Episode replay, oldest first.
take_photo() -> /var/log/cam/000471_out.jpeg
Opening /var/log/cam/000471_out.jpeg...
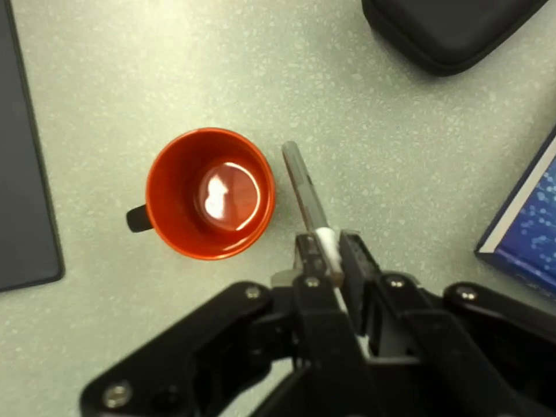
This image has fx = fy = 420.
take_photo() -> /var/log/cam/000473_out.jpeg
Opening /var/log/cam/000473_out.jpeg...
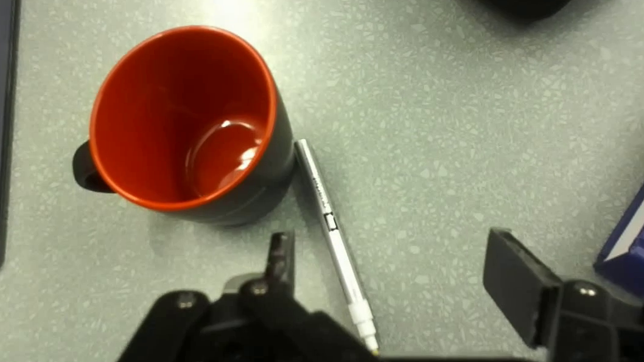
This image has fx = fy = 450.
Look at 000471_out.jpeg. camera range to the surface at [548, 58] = 0.347 metres
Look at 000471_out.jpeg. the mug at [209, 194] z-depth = 0.355 metres
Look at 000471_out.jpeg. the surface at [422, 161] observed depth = 0.354 metres
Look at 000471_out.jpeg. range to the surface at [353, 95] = 0.357 metres
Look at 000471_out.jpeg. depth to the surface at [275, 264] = 0.362 metres
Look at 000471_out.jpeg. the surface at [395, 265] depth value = 0.355 metres
